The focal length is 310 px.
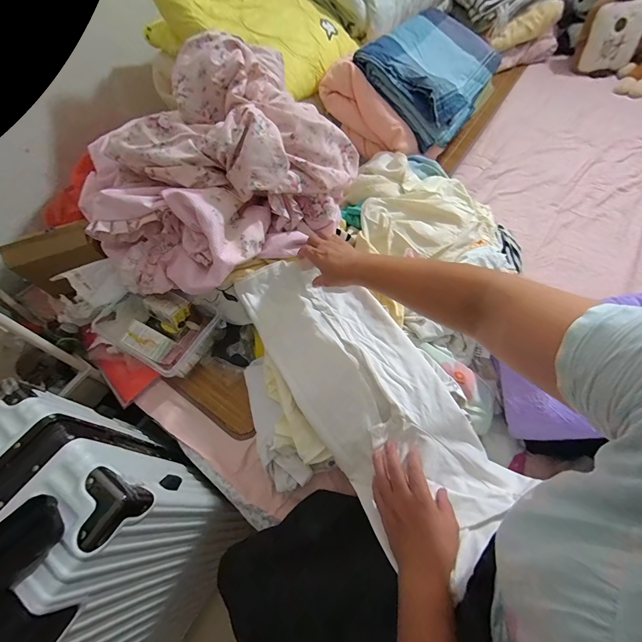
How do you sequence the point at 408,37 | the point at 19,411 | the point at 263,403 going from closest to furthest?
the point at 19,411
the point at 263,403
the point at 408,37

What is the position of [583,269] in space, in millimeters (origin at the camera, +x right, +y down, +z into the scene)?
(618, -121, 728)

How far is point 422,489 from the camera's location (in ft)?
1.31

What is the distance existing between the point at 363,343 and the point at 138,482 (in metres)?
0.37

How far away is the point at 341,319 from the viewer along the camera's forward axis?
0.58 metres

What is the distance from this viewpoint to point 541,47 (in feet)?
3.64

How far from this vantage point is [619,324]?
21.9cm

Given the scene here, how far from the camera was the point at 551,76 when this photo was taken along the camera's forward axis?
1.09m

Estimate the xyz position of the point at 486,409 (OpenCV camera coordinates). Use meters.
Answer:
(0.284, 0.152, 0.531)

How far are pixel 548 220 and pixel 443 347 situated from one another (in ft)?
1.72

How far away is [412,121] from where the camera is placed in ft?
2.41

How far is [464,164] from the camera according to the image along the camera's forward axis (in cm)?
89.8

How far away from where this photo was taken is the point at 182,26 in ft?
2.13

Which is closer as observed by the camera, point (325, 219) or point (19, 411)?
point (19, 411)

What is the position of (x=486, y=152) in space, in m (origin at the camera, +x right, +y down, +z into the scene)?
(0.497, -0.505, 0.925)

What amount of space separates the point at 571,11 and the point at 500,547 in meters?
1.66

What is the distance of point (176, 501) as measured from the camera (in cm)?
42.8

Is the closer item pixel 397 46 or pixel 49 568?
pixel 49 568

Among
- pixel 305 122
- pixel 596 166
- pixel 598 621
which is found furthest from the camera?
pixel 596 166

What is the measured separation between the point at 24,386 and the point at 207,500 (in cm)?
32.1

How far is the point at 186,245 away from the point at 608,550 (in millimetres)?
598

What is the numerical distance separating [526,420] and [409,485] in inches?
9.29

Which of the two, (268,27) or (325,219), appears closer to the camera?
(325,219)
